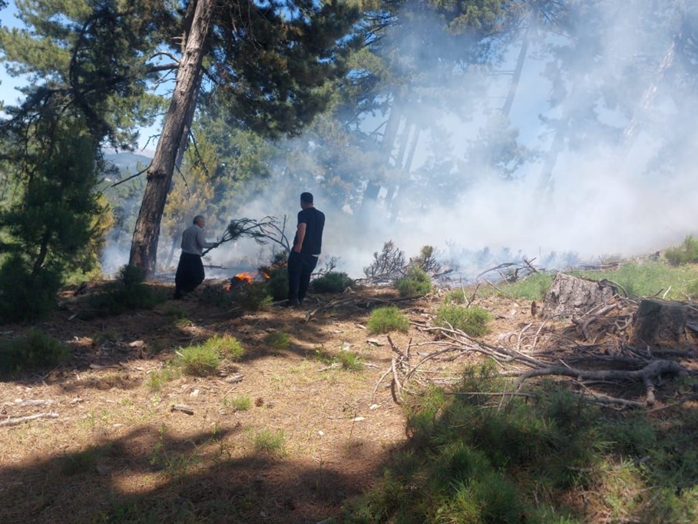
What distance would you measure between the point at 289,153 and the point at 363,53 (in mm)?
9339

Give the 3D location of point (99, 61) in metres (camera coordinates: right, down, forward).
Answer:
(-5.50, -4.42, 11.67)

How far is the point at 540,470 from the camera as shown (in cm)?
290

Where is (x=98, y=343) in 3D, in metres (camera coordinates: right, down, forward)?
(-2.87, 0.93, 6.07)

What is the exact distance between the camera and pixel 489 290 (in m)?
8.50

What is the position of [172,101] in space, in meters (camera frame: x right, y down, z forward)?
(-3.29, -3.00, 9.81)

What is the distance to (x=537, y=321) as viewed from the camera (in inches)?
246

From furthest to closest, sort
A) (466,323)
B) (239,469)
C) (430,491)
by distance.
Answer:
(466,323), (239,469), (430,491)

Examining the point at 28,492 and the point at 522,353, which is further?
the point at 522,353

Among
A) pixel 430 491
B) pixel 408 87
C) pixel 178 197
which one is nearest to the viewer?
pixel 430 491

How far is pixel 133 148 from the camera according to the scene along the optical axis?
1694 centimetres

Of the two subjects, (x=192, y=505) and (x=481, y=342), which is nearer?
(x=192, y=505)

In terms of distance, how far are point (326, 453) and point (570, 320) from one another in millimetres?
3581

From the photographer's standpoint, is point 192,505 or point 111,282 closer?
point 192,505

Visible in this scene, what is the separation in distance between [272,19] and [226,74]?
5.00ft

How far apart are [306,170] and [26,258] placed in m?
22.3

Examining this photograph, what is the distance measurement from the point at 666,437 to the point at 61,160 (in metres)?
7.04

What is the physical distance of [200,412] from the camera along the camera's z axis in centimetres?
441

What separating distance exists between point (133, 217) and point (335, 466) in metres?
38.0

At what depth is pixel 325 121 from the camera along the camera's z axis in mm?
24199

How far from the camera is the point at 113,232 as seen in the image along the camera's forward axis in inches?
1440

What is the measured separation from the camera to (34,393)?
4.80 m

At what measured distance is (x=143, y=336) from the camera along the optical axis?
21.3 ft
